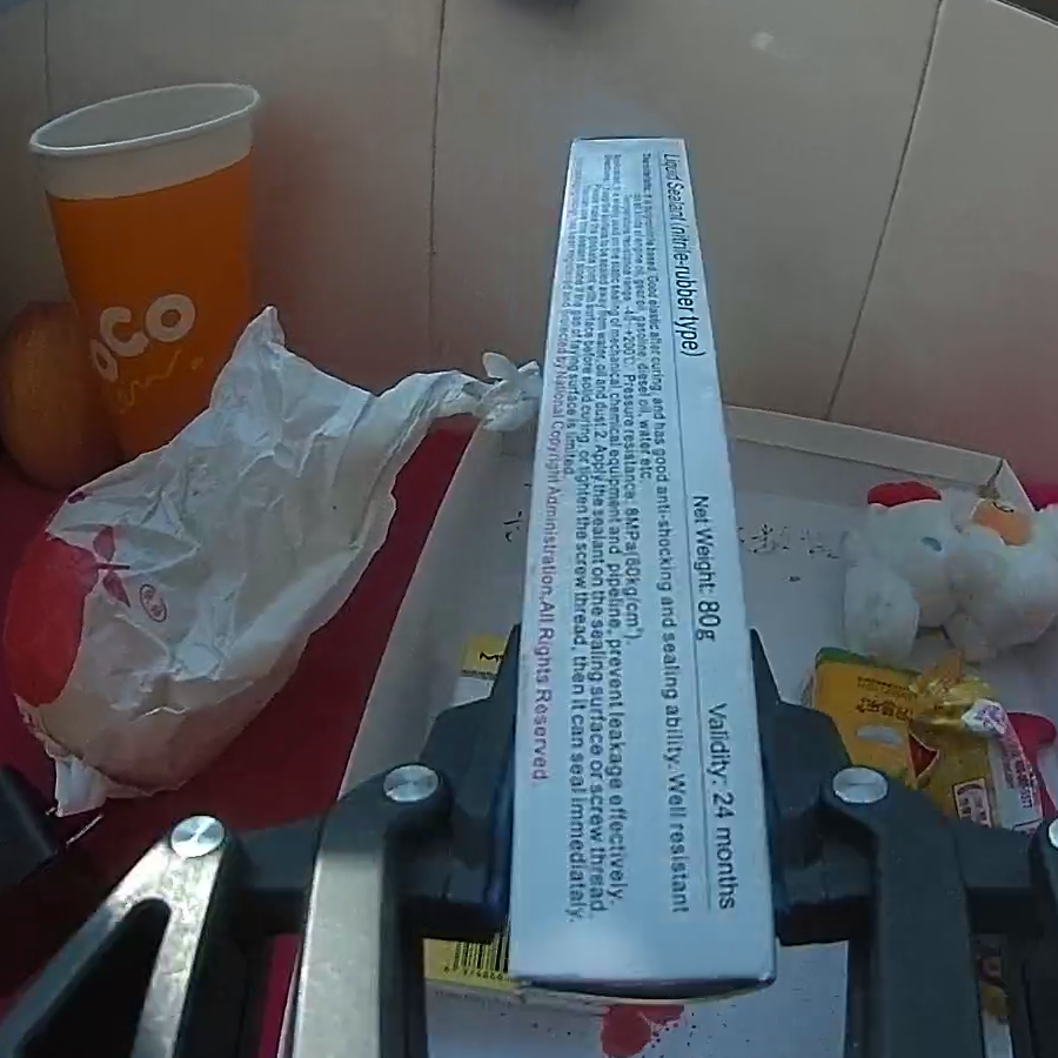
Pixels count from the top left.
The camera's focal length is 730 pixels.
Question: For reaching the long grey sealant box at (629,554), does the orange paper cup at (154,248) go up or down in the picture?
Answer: down

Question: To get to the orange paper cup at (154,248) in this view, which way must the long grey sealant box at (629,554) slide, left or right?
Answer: left

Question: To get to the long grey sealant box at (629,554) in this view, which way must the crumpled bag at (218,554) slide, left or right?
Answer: right

